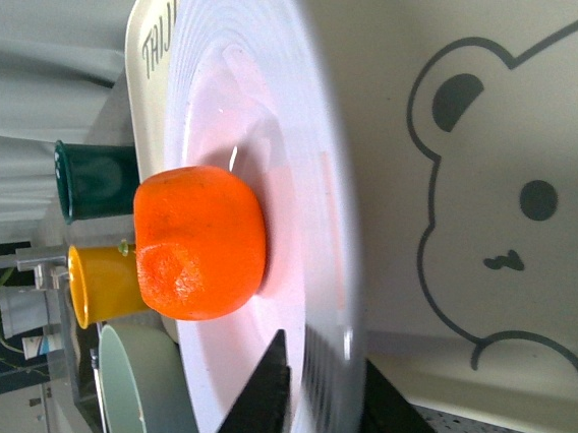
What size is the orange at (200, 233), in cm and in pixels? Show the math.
Physical span ≈ 6.5 cm
Edges: (197, 166), (205, 319)
Apparent span = √((205 − 197)² + (319 − 166)²) = 153 px
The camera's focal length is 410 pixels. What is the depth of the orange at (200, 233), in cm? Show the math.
Depth = focal length × physical span ÷ apparent span = 410 × 6.5 ÷ 153 = 17.4 cm
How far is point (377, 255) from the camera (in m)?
0.15
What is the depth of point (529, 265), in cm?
10.7
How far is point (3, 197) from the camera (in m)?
0.87
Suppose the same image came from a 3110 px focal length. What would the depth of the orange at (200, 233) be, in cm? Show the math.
Depth = focal length × physical span ÷ apparent span = 3110 × 6.5 ÷ 153 = 132.1 cm
